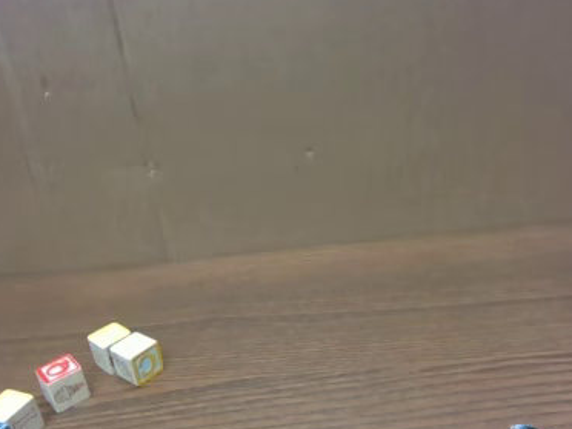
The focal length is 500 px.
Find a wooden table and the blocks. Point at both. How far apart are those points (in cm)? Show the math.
Wooden table: at (415, 348), depth ≈ 41.6 cm
Blocks: at (59, 383), depth ≈ 39.6 cm
Offset in the image plane ≈ 29.1 cm
Depth offset = 41.6 - 39.6 = 2.0 cm
Total distance = √(offset in the image plane² + depth offset²) = √(29.1² + 2.0²) = 29.2 cm
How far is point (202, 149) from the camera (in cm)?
59.1
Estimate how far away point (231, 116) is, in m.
0.572
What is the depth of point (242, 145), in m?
0.585
